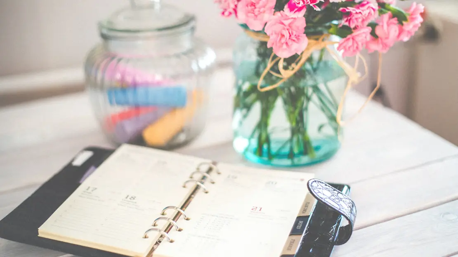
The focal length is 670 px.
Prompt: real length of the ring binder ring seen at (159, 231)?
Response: Probably 3 centimetres.

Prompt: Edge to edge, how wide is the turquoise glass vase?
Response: Around 13 centimetres, I'd say.

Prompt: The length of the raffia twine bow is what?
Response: 14 centimetres end to end.

